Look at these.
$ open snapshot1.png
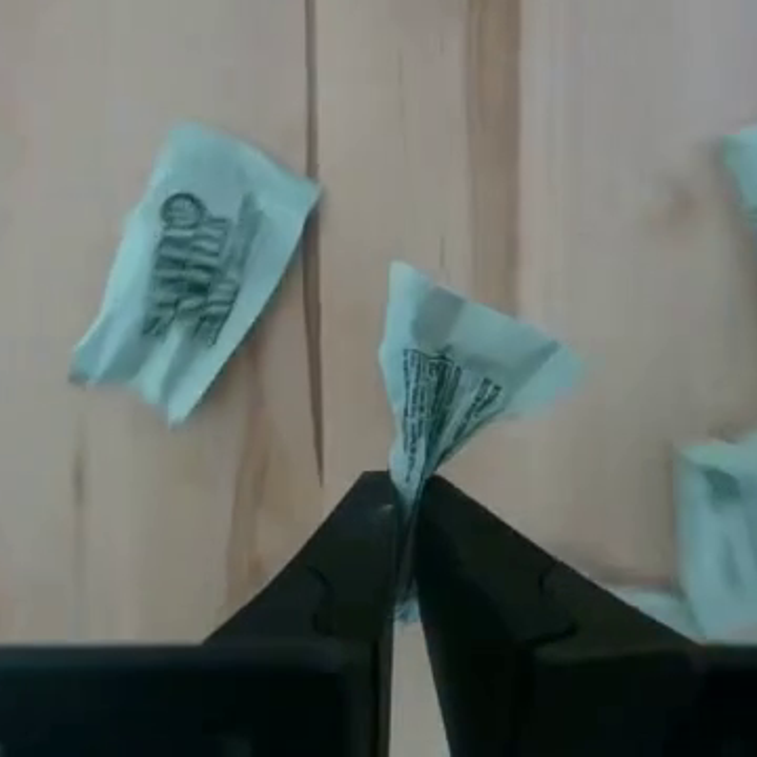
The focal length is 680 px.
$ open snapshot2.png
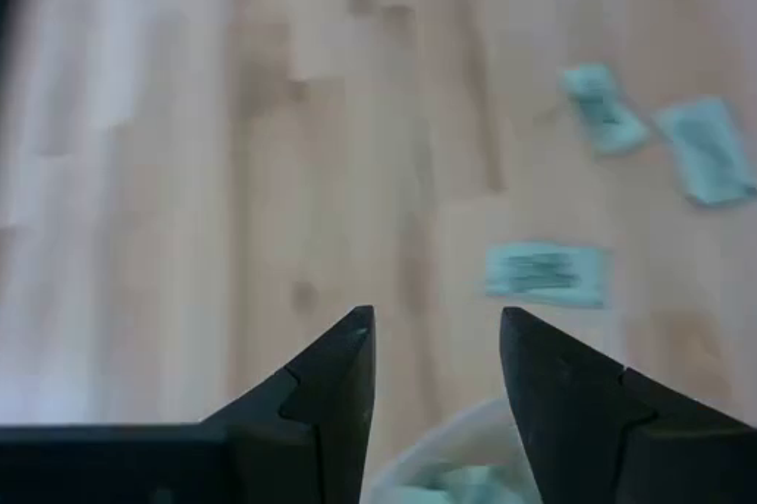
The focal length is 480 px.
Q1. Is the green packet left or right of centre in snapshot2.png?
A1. right

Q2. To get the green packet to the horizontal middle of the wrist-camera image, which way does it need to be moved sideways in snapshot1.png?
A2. right

